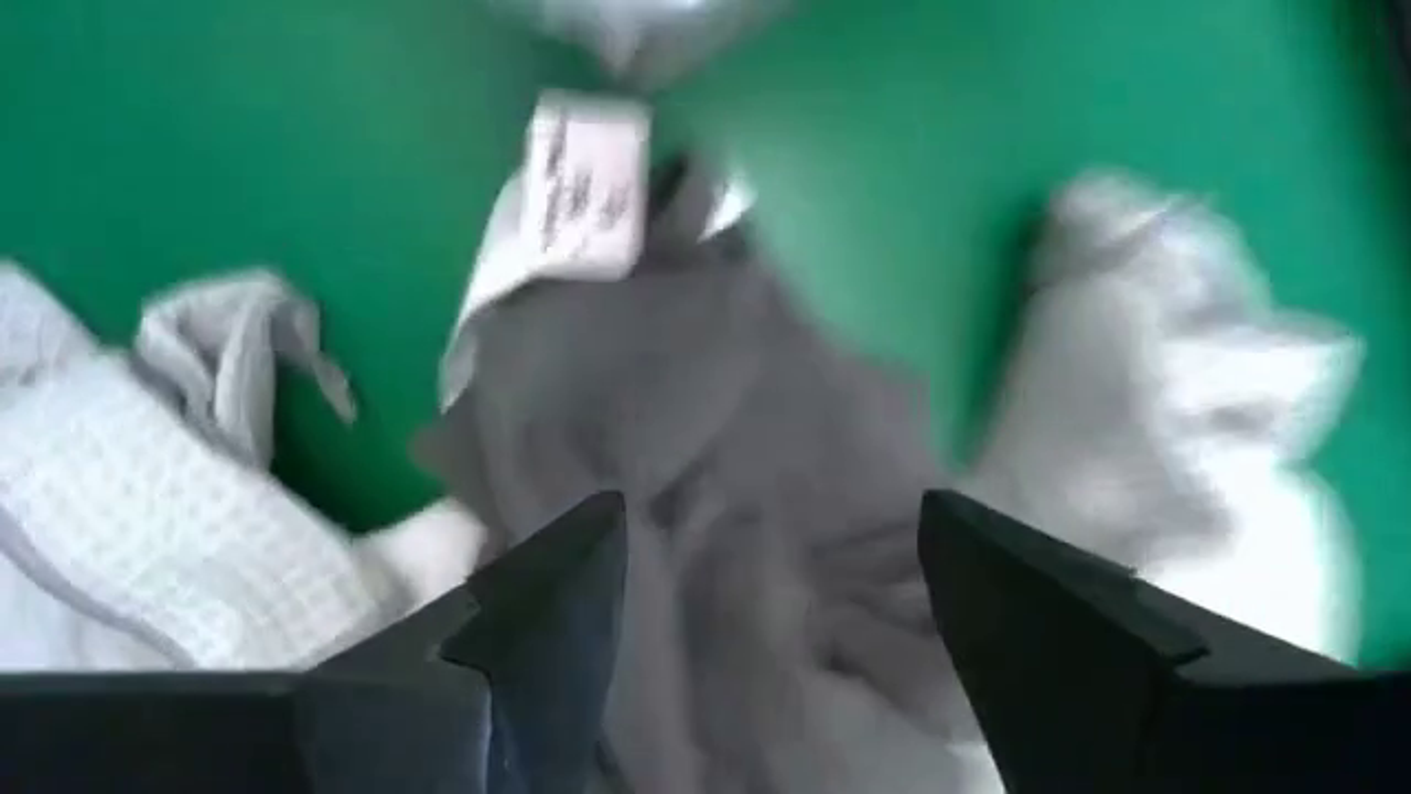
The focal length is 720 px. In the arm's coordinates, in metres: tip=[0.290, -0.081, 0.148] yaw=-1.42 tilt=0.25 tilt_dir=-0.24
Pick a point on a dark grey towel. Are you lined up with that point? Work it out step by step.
Dark grey towel: pixel (706, 442)
Spot straight below the gripper: (716, 417)
Offset right in the picture ≈ -0.003 m
Offset up in the picture ≈ -0.007 m
Picture right, in the arm's axes = (cos(yaw), sin(yaw)) = (cos(-1.42), sin(-1.42)) = (0.150, -0.989)
Picture up, in the arm's axes = (-sin(yaw), cos(yaw)) = (0.989, 0.150)
Move = offset right * picture right + offset up * picture up = -0.003 * (0.150, -0.989) + (-0.007) * (0.989, 0.150) = (-0.007, 0.002) m
Goal = tip + move = (0.290, -0.081) + (-0.007, 0.002) = (0.283, -0.079) m
Distance to move = sqrt((-0.007)^2 + 0.002^2) = 0.007 m
Lined up (within 0.02 m)? 0.007 < 0.02, so yes
